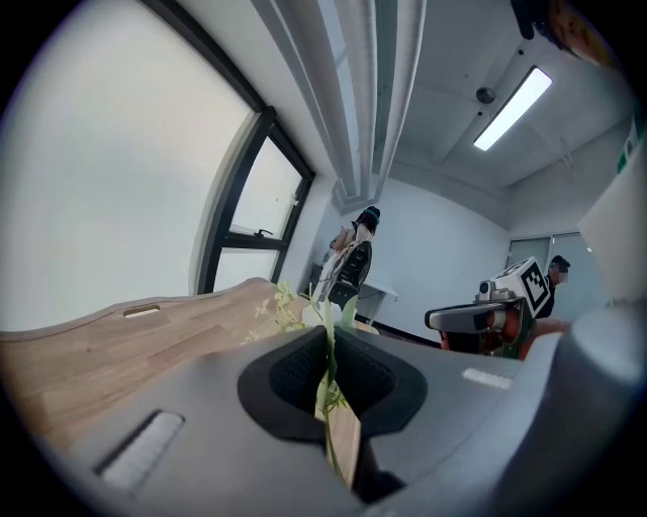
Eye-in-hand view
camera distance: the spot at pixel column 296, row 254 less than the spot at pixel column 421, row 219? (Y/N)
Y.
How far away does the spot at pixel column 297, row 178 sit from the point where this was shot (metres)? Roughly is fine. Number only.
1.5
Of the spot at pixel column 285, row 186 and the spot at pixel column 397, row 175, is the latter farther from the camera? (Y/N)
Y.
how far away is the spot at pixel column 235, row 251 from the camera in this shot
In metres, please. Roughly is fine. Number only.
1.0
